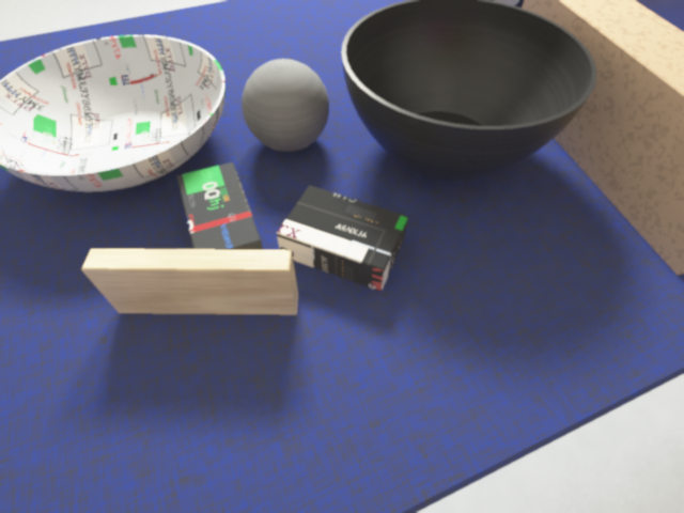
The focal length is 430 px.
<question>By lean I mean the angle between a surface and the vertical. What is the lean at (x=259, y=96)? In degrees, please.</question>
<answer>41</answer>
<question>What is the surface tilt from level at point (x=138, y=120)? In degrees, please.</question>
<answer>0</answer>
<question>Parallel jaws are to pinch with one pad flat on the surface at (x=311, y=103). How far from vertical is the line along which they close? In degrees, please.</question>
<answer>61</answer>
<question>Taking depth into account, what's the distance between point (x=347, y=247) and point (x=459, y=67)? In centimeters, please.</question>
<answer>20.6</answer>
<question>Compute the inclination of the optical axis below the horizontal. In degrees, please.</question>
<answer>54</answer>
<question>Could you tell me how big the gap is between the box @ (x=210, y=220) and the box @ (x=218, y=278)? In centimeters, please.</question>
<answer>0.6</answer>
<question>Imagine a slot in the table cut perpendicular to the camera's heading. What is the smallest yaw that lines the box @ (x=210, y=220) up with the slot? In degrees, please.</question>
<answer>69</answer>
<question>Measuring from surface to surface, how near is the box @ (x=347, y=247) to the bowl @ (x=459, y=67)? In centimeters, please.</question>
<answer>3.6</answer>
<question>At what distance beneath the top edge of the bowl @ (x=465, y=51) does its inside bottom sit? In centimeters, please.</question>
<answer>7.4</answer>
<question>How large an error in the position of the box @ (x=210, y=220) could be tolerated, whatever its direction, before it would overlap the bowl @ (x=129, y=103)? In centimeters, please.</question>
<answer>0.8</answer>
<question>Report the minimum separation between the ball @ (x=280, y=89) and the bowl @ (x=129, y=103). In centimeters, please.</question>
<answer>1.2</answer>
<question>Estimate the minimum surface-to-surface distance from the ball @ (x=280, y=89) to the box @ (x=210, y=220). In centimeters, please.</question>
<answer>3.3</answer>
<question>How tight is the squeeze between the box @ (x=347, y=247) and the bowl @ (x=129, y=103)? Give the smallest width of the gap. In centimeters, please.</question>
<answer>8.2</answer>
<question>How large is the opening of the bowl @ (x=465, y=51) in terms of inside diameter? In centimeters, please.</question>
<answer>15.9</answer>
